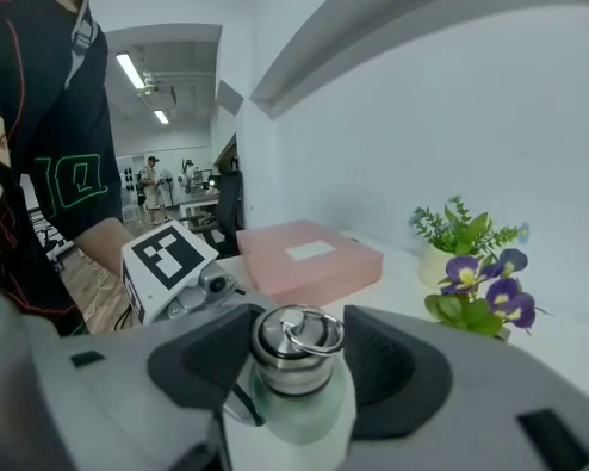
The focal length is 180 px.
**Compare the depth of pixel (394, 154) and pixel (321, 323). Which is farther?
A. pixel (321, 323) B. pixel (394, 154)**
B

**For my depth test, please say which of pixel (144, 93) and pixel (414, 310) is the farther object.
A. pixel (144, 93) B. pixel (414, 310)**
A

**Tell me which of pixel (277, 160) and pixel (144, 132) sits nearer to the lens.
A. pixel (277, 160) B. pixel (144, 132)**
A

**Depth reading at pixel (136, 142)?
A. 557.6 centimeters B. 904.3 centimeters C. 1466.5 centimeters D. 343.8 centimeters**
D

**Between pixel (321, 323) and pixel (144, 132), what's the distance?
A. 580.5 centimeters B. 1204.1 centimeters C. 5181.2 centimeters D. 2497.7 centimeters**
A

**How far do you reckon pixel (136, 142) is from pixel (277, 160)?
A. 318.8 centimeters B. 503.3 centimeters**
B

